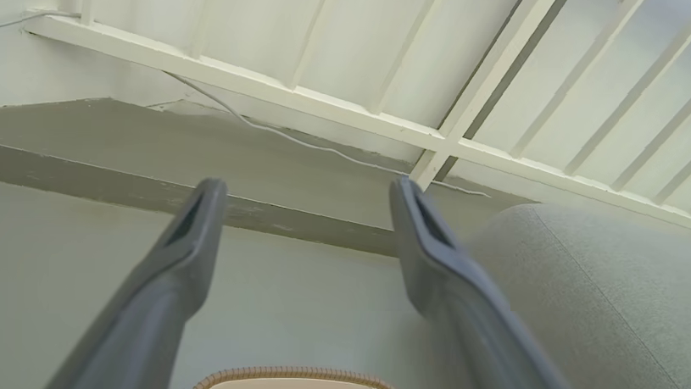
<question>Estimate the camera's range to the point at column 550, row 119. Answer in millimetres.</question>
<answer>~1087 millimeters</answer>
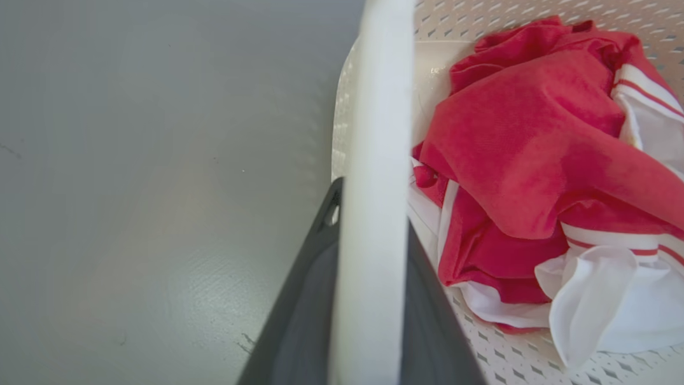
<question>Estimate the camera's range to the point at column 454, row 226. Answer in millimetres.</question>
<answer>~199 millimeters</answer>
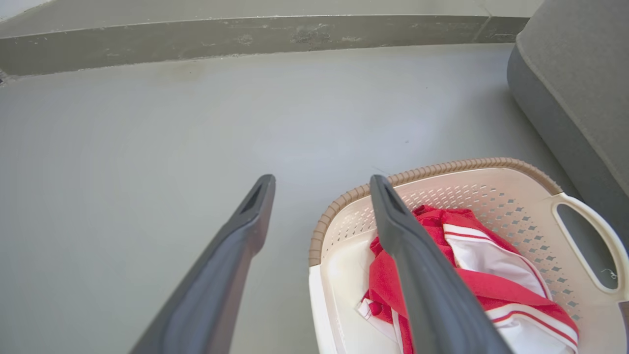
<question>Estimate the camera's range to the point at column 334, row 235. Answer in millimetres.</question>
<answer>~272 millimeters</answer>
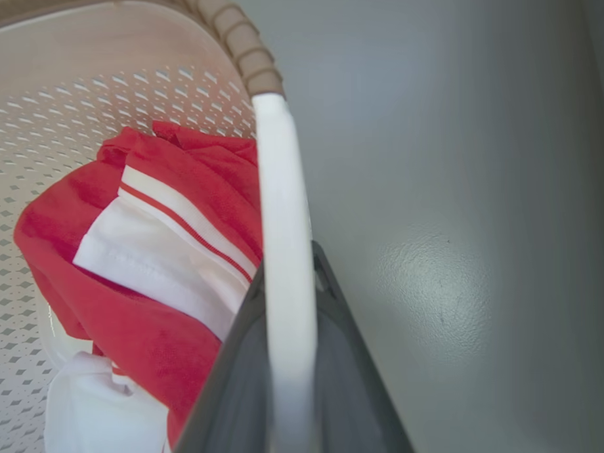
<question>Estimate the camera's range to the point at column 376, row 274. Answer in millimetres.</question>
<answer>~234 millimeters</answer>
